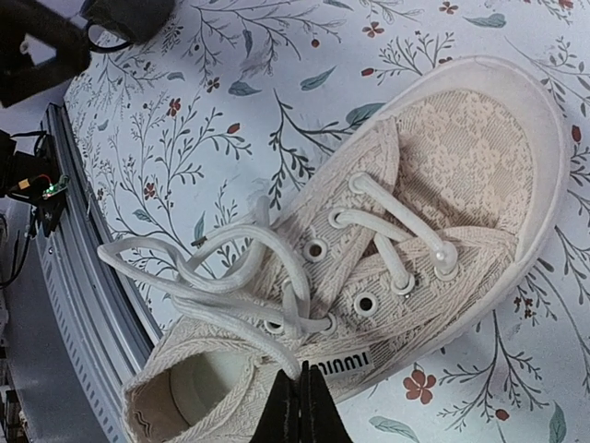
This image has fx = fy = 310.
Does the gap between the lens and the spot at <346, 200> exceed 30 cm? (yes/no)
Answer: no
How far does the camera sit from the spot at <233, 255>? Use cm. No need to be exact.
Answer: about 20 cm
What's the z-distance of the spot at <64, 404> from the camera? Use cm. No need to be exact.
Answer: about 29 cm
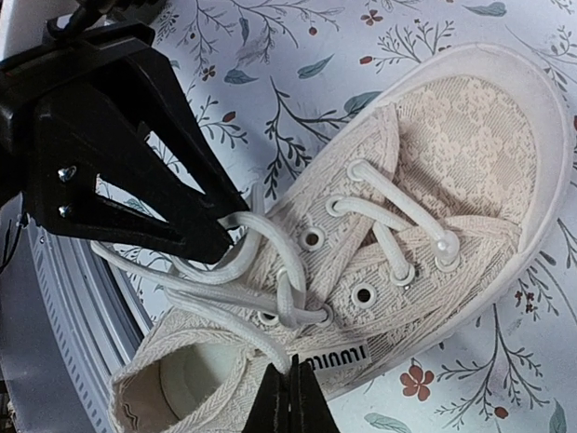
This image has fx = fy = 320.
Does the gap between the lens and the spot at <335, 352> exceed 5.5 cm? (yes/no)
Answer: yes
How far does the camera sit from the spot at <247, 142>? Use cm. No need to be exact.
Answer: about 20 cm
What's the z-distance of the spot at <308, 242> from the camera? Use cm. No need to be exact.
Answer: about 11 cm
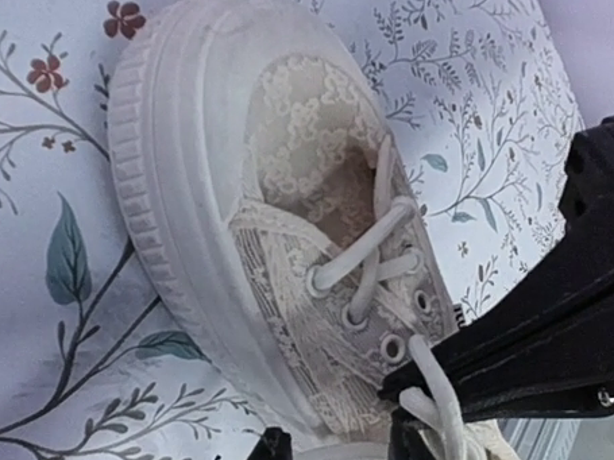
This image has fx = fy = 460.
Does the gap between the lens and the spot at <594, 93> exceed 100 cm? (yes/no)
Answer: no
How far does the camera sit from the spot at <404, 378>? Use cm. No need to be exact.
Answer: about 11 cm
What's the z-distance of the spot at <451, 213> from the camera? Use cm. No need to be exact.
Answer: about 26 cm
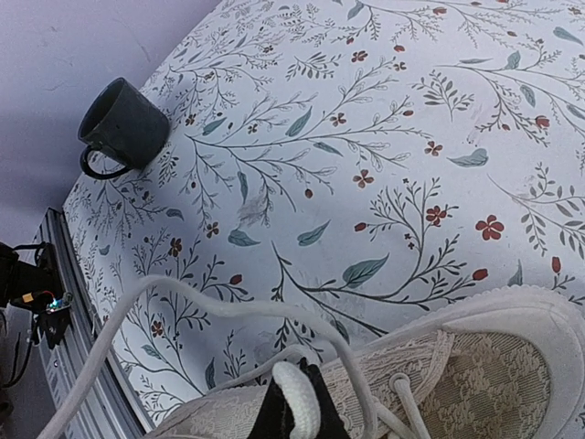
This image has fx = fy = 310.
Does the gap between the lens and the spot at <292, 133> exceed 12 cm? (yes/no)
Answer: yes
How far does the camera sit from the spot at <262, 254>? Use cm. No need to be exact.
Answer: about 23 cm
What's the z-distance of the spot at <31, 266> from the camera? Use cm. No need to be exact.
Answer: about 34 cm
